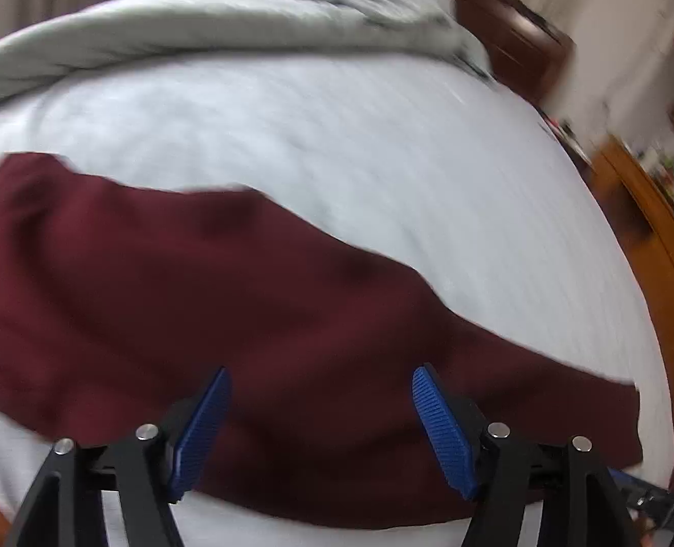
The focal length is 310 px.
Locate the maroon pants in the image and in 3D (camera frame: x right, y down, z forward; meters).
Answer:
(231, 325), at (-0.065, 0.032, 0.183)

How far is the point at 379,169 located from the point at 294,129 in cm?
13.0

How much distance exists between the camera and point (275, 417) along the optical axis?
0.528 ft

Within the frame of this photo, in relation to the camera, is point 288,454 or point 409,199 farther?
point 409,199

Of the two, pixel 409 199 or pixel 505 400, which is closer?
pixel 505 400

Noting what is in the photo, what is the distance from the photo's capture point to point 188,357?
6.42 inches

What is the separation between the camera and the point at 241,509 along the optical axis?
0.472 ft

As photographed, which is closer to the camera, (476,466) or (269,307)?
(476,466)

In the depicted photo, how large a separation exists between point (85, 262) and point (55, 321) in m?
0.045

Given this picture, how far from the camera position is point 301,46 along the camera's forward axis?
0.614 metres

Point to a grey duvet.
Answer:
(200, 25)

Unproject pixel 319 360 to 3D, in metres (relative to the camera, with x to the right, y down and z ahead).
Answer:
(-0.010, 0.053, 0.186)

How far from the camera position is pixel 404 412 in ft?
0.613

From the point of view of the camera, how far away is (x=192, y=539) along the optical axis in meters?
0.122

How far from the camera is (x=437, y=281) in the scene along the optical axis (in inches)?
12.57

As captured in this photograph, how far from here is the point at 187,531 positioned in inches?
4.88

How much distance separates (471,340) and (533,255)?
0.278m

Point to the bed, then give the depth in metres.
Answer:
(322, 142), 0.402 metres

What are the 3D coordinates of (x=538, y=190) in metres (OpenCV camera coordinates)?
(0.480, -0.201, 0.616)

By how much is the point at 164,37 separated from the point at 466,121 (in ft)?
2.392
